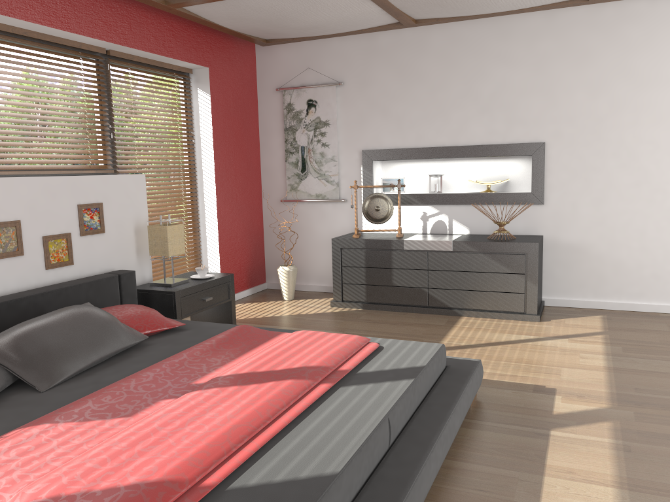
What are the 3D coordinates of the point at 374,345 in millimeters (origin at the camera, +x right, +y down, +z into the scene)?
(194, 464, 2845)

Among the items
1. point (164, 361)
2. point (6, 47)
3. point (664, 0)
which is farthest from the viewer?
point (664, 0)

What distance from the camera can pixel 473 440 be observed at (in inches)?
99.5

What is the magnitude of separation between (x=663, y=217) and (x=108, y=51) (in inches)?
172

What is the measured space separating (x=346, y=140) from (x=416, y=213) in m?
0.95

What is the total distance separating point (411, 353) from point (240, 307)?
2.70 m

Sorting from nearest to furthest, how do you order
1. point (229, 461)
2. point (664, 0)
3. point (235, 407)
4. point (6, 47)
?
point (229, 461) → point (235, 407) → point (6, 47) → point (664, 0)

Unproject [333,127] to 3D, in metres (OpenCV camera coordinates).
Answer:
(-0.02, -1.17, 5.46)

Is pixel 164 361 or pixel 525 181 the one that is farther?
pixel 525 181

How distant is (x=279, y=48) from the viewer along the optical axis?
5592mm

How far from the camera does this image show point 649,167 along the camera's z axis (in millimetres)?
4491

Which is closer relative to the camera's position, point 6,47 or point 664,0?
point 6,47

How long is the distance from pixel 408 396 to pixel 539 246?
256 cm

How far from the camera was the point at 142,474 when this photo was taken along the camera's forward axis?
1.61m

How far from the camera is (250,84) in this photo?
5626 mm

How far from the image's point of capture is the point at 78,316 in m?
2.81

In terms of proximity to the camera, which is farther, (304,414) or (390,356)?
(390,356)

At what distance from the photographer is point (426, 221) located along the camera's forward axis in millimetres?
5248

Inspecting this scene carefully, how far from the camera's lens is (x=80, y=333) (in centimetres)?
271

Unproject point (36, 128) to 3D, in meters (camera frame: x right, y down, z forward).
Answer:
(-1.89, -0.78, 3.67)

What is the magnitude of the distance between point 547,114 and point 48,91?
3715mm

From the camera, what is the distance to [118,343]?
2.85 m

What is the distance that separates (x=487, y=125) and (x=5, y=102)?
358cm
